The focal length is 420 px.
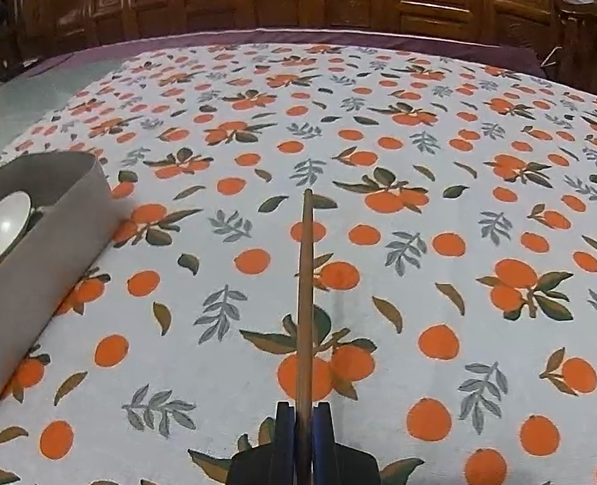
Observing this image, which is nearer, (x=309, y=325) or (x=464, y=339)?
(x=309, y=325)

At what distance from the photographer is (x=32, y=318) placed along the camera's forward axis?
21.0 cm

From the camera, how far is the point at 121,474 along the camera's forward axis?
0.152 meters

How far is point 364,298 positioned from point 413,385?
5.6cm

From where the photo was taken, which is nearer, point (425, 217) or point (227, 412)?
point (227, 412)

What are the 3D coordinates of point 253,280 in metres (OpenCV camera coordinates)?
(-0.025, 0.021, 0.234)

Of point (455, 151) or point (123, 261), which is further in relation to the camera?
point (455, 151)

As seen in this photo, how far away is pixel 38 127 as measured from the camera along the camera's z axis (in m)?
0.486

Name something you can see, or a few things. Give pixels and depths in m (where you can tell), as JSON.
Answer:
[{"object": "brown chopstick", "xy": [303, 291]}, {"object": "tray", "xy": [32, 277], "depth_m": 0.209}]

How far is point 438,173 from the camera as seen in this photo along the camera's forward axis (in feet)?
1.003

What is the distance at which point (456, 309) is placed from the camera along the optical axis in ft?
0.685

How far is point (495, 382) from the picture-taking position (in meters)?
0.174

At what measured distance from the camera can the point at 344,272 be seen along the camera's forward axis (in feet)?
0.768

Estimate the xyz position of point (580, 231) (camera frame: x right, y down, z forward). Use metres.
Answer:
(0.199, -0.016, 0.252)

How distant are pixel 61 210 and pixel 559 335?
29.2cm

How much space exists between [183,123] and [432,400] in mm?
352

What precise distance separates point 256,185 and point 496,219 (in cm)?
16.9

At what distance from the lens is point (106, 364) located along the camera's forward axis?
198 mm
